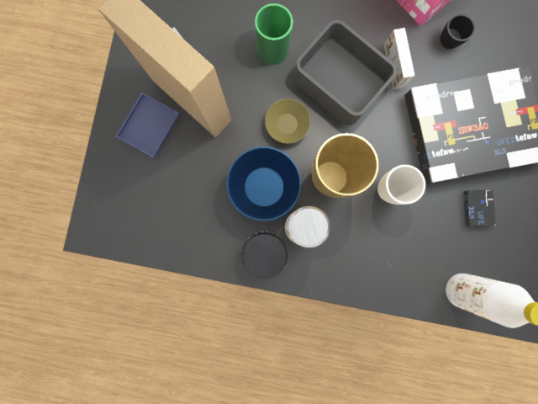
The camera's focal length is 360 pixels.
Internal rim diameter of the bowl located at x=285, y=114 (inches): 3.3 inches
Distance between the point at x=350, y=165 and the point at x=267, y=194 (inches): 6.5 inches
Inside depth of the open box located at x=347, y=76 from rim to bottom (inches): 2.2 inches
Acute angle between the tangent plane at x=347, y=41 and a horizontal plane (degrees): 90°
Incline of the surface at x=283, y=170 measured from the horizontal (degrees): 57°
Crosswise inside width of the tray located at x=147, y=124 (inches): 3.1 inches
